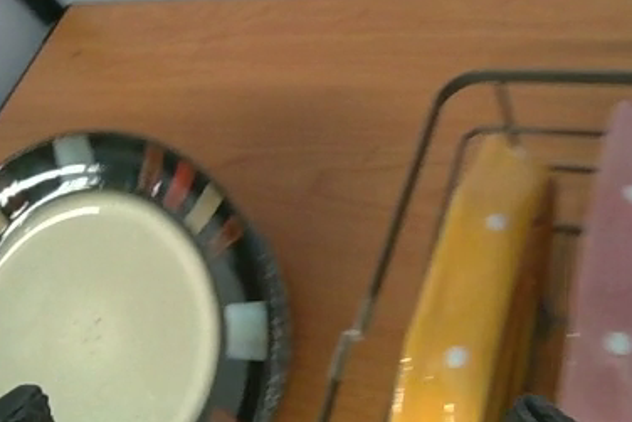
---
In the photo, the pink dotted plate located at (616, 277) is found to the right of the gripper.
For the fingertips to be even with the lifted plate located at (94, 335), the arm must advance 8.5 inches.
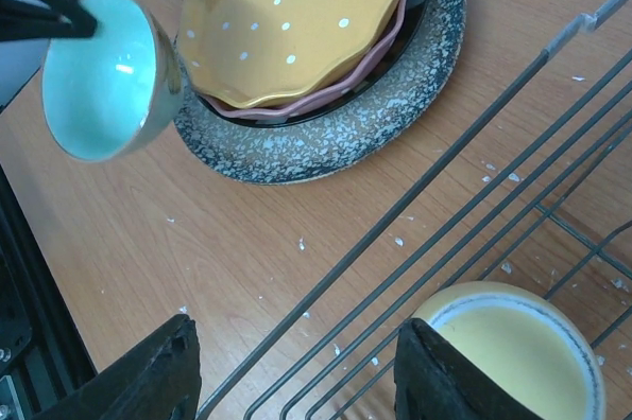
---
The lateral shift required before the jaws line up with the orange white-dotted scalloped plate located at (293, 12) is 0.2 inches to the left.
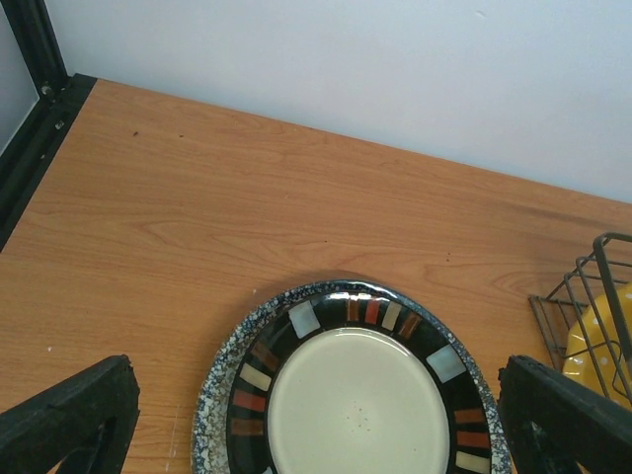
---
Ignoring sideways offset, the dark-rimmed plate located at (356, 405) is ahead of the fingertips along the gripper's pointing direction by 6.7 inches.
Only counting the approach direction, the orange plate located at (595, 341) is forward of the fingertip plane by 9.9 inches.
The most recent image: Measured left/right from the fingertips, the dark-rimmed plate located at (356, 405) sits 1.3 inches to the right.
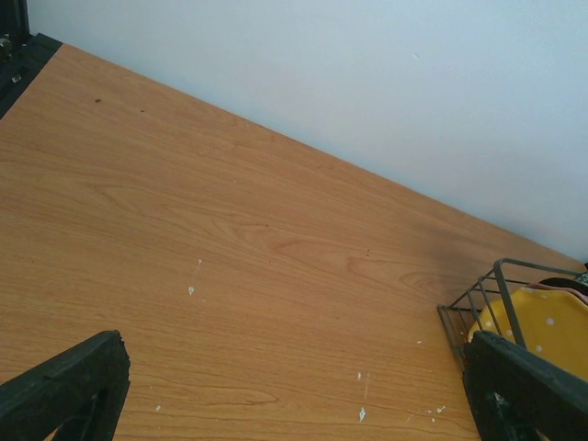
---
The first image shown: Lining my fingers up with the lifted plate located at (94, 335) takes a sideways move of 4.0 inches to the left.
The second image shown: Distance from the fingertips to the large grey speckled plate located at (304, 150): 9.7 inches.
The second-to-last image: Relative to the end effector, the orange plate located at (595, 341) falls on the right.
